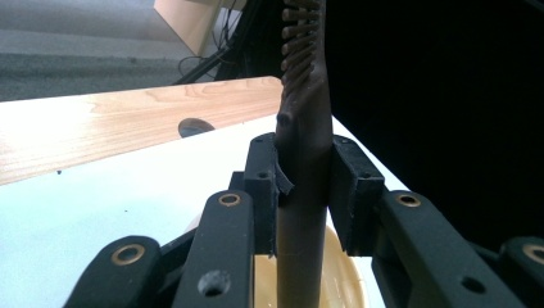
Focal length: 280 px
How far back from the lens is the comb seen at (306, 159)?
approximately 94 millimetres
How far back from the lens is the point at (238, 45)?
approximately 1374 millimetres
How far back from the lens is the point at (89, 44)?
approximately 1480 millimetres
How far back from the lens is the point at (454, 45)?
approximately 896 millimetres
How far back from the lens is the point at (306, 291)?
approximately 114 millimetres
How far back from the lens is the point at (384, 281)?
approximately 73 millimetres
